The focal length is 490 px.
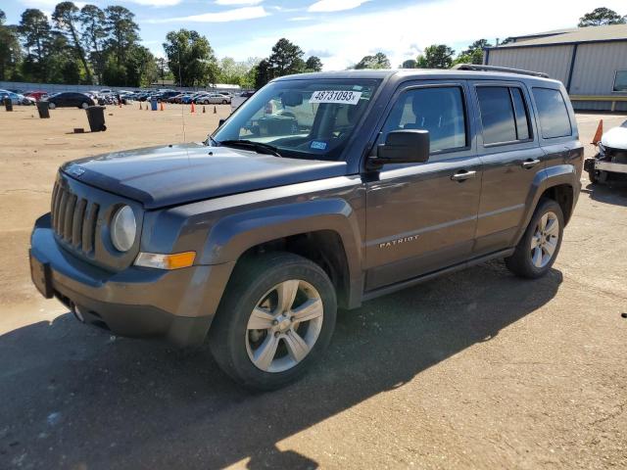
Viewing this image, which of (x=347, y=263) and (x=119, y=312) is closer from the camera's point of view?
(x=119, y=312)

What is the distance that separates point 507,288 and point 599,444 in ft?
7.33

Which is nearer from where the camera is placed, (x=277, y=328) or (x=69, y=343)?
(x=277, y=328)

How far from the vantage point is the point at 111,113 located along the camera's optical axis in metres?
34.8

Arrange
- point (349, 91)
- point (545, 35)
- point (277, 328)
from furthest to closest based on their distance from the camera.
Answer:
point (545, 35), point (349, 91), point (277, 328)

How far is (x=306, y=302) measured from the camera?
310cm

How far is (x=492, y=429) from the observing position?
108 inches

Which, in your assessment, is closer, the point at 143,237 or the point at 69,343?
the point at 143,237

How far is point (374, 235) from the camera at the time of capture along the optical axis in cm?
327

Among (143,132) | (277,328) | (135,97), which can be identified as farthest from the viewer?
(135,97)

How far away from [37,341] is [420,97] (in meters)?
3.30

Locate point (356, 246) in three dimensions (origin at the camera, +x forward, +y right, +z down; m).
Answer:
(3.15, 0.27, 0.07)

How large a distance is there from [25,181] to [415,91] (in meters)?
7.74

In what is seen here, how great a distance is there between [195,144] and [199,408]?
2.11m

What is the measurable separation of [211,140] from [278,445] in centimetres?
246

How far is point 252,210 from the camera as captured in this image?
8.74ft

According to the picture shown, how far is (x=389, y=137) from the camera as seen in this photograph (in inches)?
119

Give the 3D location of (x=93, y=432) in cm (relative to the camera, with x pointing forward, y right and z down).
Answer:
(264, -118, 106)

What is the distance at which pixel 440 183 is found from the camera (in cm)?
360

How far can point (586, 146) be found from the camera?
606 inches

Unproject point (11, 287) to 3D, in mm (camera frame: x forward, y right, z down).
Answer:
(4383, -2695, 467)

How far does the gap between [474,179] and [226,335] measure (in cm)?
231

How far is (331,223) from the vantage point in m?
2.96
